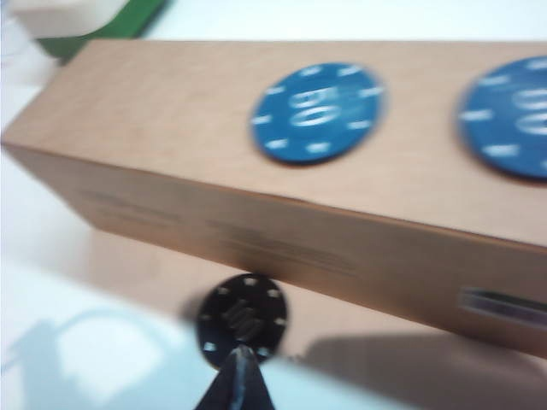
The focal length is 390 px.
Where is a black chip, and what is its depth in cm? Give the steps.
Position in the image: (241, 319)
Opposite edges: (198, 324), (286, 313)
Size in the image = sqrt((286 - 198)**2 + (324 - 313)**2) = 89 px
Physical size ~ 3.8 cm
Depth = focal length * physical size / size in the image = 390 * 3.8 / 89 = 16.7 cm
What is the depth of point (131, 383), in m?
0.160
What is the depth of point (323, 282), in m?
0.145
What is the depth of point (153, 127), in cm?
13.4
